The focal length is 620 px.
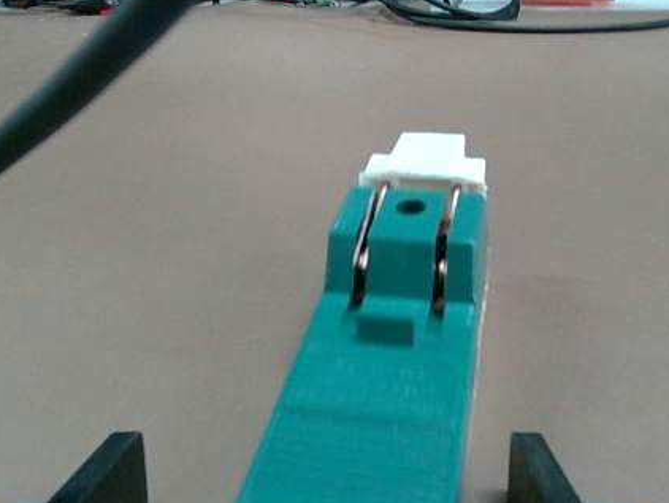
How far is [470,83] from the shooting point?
39.2 cm

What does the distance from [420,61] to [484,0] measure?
0.629ft

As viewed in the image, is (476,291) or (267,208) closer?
(476,291)

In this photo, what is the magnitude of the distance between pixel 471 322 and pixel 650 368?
6.4 cm

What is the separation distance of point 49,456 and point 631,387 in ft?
0.541

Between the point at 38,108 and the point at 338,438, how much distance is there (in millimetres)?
86

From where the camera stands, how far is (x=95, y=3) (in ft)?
2.115

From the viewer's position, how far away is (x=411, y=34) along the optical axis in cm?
49.9

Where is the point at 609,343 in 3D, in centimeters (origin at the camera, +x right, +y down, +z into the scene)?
(8.6, 2.9, 18.7)

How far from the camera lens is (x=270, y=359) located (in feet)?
0.650

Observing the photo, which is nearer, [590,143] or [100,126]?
[590,143]

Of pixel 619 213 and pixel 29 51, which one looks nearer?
pixel 619 213

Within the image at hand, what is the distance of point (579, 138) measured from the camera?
1.021 ft

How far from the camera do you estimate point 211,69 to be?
46.1 centimetres

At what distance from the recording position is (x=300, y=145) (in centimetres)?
33.3

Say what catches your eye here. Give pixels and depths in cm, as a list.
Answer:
- switch (381,380): 14.5 cm

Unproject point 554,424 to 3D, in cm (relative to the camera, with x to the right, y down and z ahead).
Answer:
(6.0, 4.7, 16.4)

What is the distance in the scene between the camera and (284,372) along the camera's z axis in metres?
0.193
